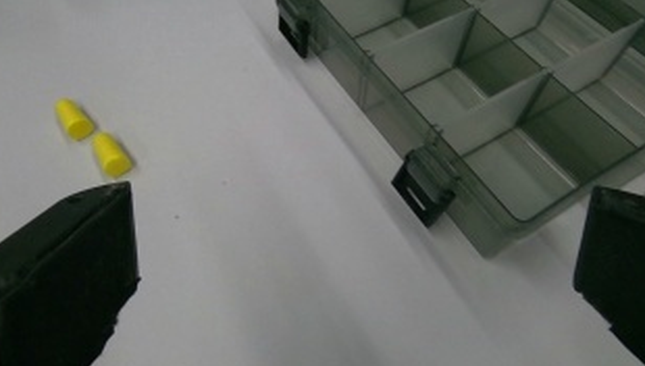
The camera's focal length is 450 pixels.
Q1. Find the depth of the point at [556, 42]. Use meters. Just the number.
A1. 0.262

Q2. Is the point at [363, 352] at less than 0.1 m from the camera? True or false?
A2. False.

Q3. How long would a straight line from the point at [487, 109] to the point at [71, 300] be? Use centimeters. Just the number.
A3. 17.2

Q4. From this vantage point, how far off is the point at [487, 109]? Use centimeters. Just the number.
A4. 19.2

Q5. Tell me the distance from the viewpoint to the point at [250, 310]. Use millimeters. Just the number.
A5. 191

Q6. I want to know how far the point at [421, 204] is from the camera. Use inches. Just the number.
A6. 7.9

